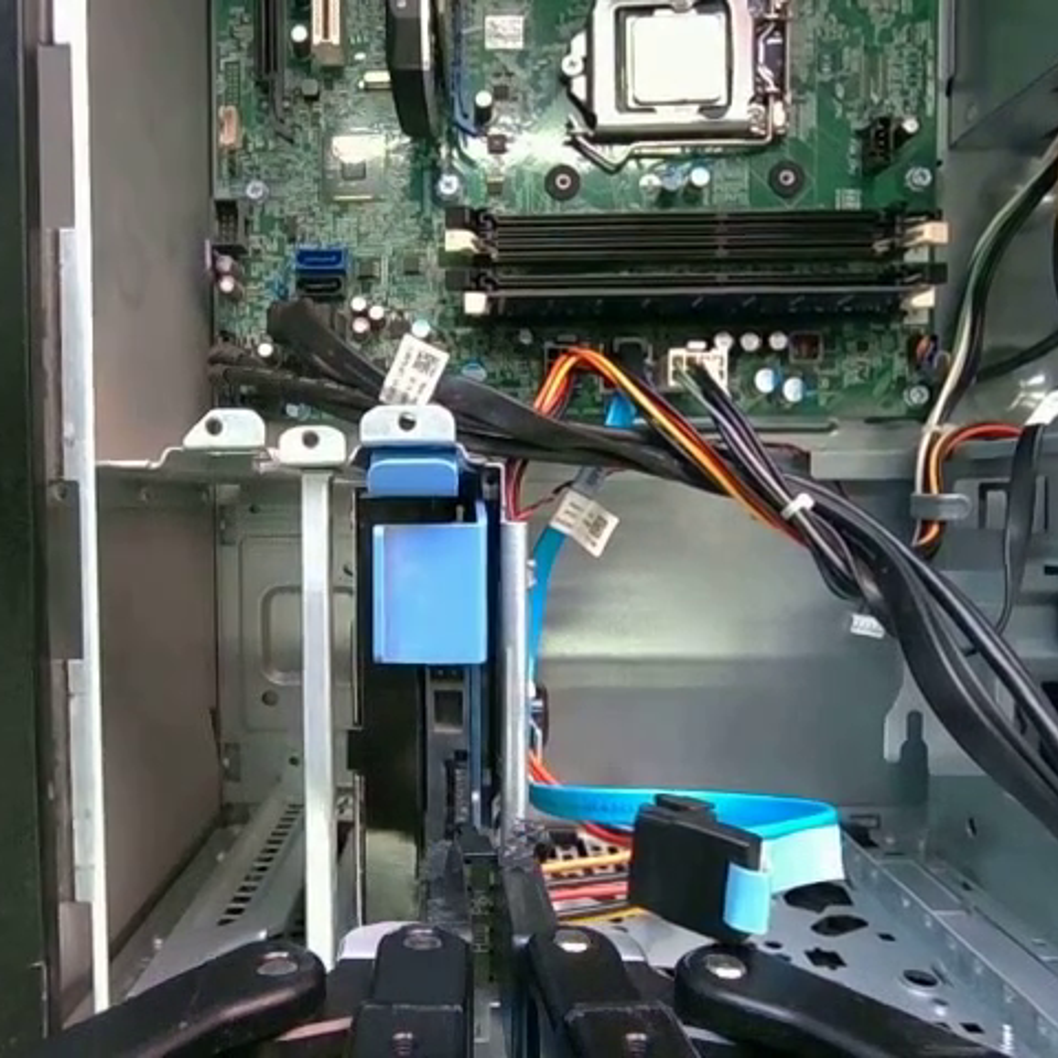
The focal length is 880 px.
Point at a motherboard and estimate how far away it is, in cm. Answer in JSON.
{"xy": [664, 186], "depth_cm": 28.9}
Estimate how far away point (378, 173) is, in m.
0.298
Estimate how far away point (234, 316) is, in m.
0.301
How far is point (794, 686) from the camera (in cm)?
31.5
